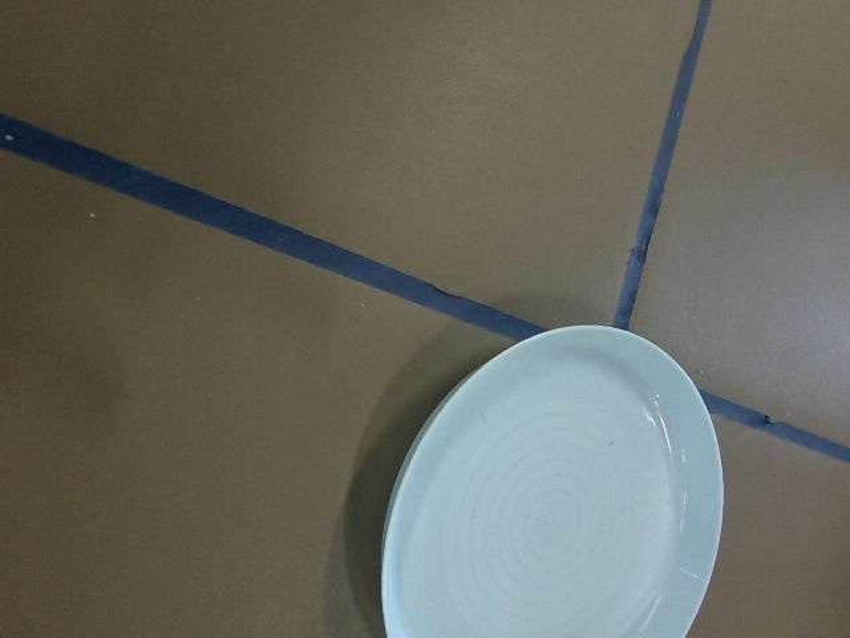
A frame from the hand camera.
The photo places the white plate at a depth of 28.7 centimetres.
